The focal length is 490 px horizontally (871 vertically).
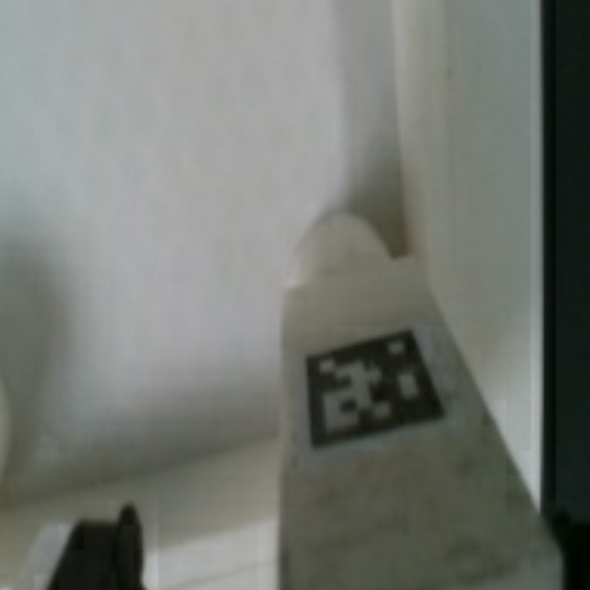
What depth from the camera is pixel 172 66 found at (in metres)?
0.130

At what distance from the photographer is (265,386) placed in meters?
0.145

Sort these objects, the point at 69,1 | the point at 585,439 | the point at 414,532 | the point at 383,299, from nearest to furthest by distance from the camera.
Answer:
the point at 414,532 → the point at 383,299 → the point at 69,1 → the point at 585,439

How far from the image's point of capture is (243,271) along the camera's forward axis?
139 mm

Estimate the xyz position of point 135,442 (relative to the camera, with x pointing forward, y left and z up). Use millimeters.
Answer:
(147, 47, -24)

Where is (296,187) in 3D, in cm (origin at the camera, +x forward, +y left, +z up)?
(13.6, 0.0, 1.7)

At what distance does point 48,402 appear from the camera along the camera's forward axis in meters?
0.144

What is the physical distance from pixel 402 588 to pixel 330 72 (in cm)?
9.3

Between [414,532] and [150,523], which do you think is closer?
[414,532]

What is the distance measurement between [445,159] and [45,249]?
10.6 centimetres

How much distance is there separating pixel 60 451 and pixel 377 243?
3.86 inches

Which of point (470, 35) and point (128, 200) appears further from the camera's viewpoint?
point (128, 200)

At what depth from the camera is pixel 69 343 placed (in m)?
0.142

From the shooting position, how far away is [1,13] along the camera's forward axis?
127 mm

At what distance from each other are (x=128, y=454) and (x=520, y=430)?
0.109 meters

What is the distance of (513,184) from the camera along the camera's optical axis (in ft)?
0.361

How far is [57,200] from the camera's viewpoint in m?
0.135

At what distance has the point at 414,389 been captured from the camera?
7.8 cm

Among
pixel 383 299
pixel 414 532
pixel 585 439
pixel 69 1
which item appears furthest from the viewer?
pixel 585 439

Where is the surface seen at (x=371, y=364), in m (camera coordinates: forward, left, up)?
(0.085, -0.013, -0.007)

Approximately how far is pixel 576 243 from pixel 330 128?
0.074 meters

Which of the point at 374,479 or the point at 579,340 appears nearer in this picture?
the point at 374,479

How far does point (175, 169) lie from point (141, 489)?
0.176 feet
